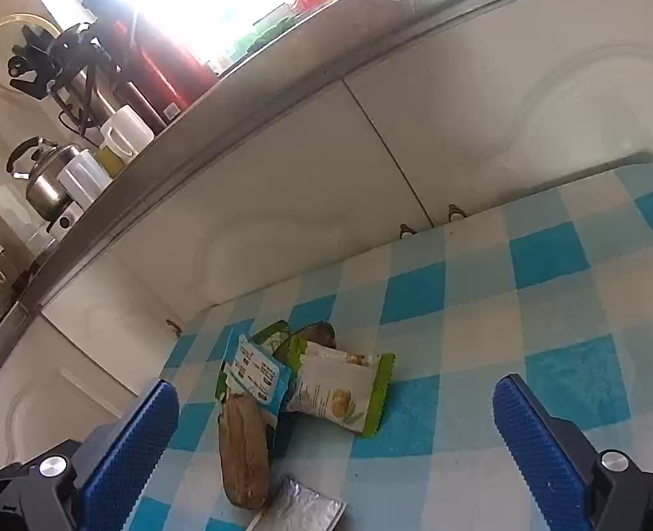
0.1 m — is the checked tablecloth at [558, 297] closer than that to the camera?
Answer:
No.
From the camera's point of view, is the silver packet at [291, 528] or the steel kettle at [46, 183] farther away? Reply in plain English.
Answer:
Looks like the steel kettle.
Tell which is farther away: the blue-checked cloth at [558, 359] or point [302, 466]. Reply in plain English.
Answer:
Point [302, 466], it's more distant.
From the blue-checked cloth at [558, 359], how far is the steel kettle at [46, 183]? Reply in plain English.
Answer:
~1.033 m
From this vantage point, how far off is point [469, 252]? Reply in plain English.
Answer:
I'd estimate 0.302 m.
How far into the scene is point [178, 384], counting from the camera? Reply in plain English.
Answer:
The depth is 0.419 m.
Need depth of point [544, 105] from the camera. Reply in plain English.
Answer:
Somewhere near 0.265 m.
What's the camera depth reading for point [505, 492]? Reply in plain English.
Answer:
Close to 0.151 m.
